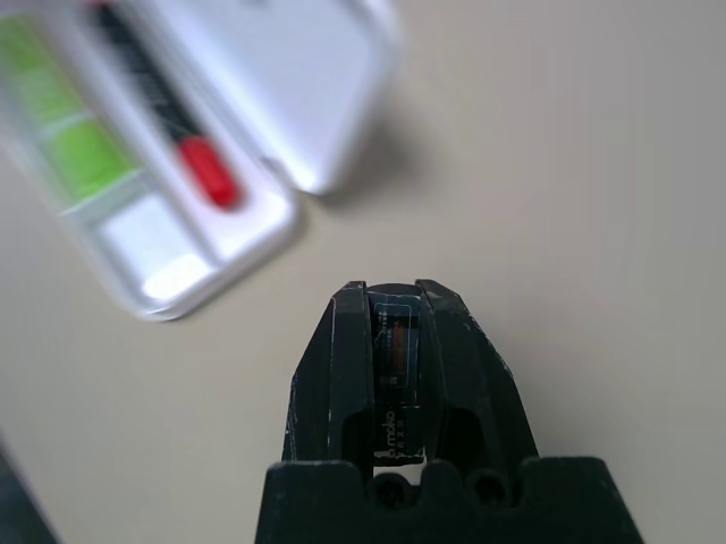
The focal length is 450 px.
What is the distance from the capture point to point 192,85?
220 mm

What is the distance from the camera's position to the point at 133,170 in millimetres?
203

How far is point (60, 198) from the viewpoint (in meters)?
0.207

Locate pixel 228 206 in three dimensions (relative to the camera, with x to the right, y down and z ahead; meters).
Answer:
(-0.059, -0.030, 0.208)

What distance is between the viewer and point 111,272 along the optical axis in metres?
0.198

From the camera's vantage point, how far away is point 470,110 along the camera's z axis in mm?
238

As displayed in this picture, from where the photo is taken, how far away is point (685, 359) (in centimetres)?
21.6

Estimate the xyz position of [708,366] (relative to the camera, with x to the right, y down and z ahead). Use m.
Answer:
(0.173, 0.047, 0.216)

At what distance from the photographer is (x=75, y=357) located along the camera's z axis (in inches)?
7.51

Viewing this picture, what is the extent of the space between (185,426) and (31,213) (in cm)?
12.1

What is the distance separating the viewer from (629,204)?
233mm

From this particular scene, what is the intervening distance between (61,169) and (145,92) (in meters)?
0.053

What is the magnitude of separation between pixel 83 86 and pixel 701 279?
323mm

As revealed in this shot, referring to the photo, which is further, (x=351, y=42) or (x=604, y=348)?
(x=604, y=348)

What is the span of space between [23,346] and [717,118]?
1.226 ft

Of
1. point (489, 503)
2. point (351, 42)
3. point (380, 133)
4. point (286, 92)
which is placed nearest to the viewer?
point (489, 503)

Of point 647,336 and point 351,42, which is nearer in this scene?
point 351,42

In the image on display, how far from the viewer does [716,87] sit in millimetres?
256

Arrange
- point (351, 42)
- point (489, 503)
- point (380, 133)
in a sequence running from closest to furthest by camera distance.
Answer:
1. point (489, 503)
2. point (351, 42)
3. point (380, 133)

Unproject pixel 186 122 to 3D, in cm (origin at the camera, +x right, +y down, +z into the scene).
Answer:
(-7.8, -6.9, 20.7)

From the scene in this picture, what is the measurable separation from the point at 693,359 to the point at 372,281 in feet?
0.533

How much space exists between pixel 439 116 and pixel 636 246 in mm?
122

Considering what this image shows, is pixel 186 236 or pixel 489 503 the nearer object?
pixel 489 503
